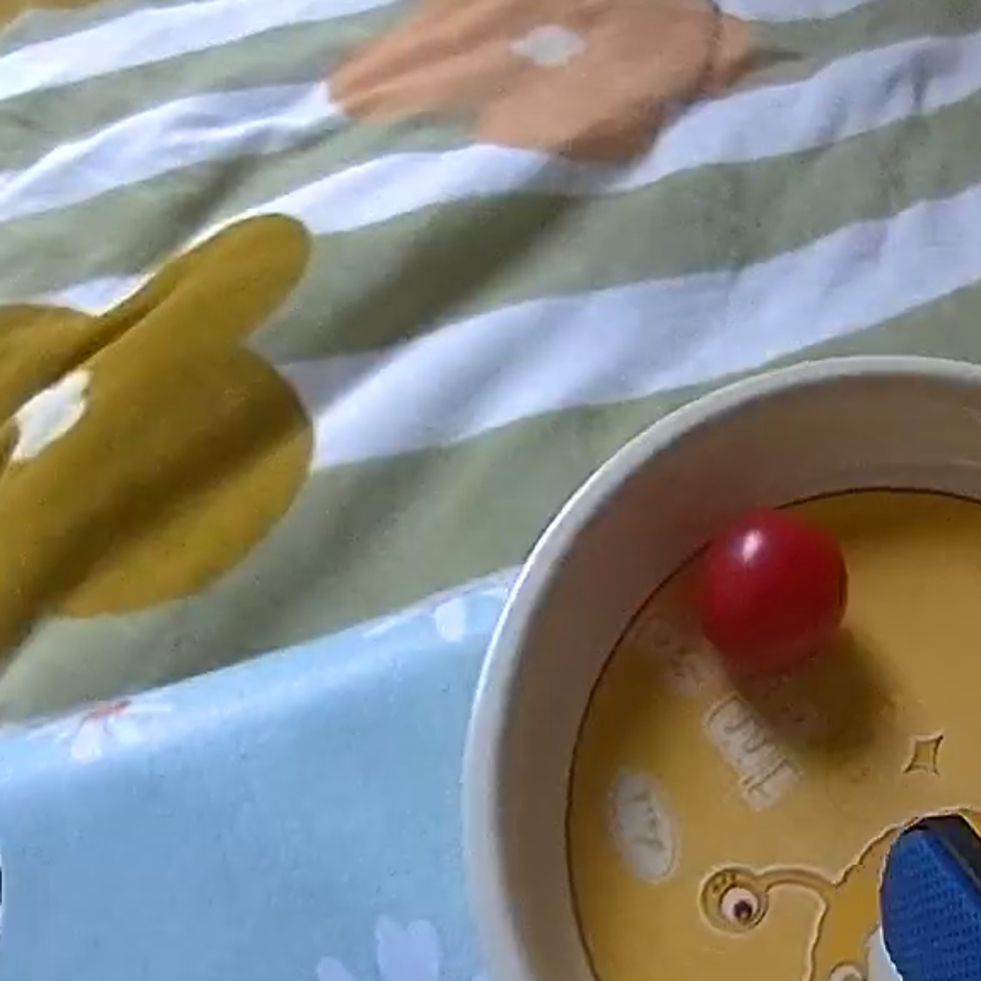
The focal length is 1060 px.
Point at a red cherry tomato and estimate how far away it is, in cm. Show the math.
Pixel: (771, 576)
Endpoints: (772, 510), (772, 674)
Apparent size = 674 - 510 = 164 px
True size ~ 3.3 cm
Depth = focal length * true size / apparent size = 1060 * 3.3 / 164 = 21.3 cm
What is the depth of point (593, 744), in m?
0.20
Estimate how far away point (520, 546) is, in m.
0.46
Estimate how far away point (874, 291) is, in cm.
53.5
